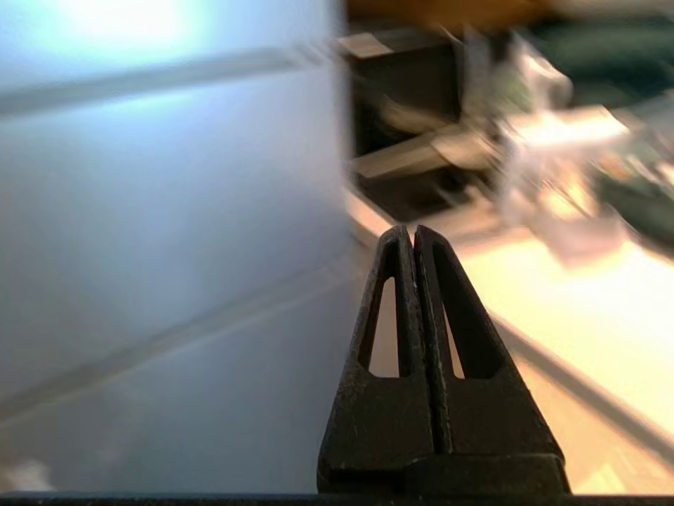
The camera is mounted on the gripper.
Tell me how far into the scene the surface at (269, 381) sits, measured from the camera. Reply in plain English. The surface at (269, 381) sits 34.7 in from the camera.
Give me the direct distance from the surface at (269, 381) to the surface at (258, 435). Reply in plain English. Going straight from the surface at (269, 381) to the surface at (258, 435) covers 5.3 in.
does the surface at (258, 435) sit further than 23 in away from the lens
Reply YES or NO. YES
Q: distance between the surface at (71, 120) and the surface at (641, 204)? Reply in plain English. The distance from the surface at (71, 120) to the surface at (641, 204) is 33.5 in.
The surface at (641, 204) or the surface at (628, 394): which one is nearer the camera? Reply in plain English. Of the surface at (641, 204) and the surface at (628, 394), the lower depth value goes to the surface at (628, 394).
